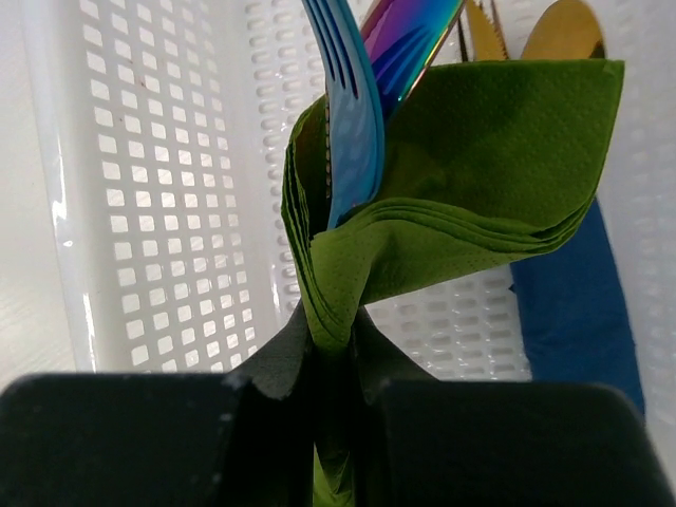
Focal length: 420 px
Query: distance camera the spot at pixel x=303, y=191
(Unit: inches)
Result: 4.0in.
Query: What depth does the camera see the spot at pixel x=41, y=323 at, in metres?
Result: 0.271m.
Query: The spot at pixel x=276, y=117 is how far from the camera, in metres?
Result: 0.237m.
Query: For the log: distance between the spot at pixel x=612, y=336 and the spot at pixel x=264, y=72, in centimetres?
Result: 23.3cm.
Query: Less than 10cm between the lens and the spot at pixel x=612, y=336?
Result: Nope.
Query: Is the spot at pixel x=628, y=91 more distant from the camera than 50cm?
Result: Nope.
